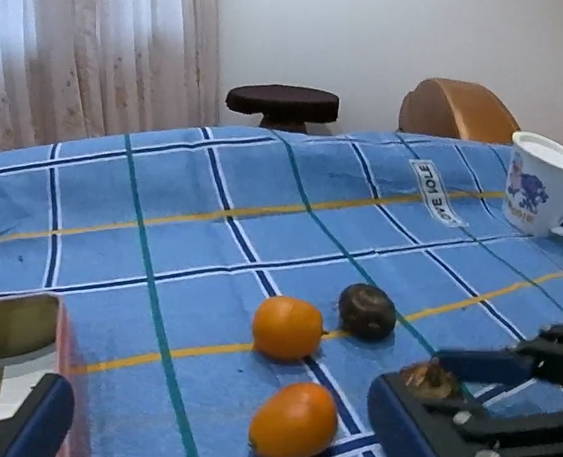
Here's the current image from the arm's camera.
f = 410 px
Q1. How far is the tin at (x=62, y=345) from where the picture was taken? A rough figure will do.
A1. around 15 cm

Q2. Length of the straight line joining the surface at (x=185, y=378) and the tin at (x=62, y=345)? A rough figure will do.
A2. around 7 cm

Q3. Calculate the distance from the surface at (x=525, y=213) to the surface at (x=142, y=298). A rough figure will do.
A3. around 41 cm

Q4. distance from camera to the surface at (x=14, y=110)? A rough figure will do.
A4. around 102 cm

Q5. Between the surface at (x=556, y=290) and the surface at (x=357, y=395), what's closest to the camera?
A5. the surface at (x=357, y=395)

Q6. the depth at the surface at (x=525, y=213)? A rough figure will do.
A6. around 41 cm

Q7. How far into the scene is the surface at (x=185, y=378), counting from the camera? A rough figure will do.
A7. around 20 cm

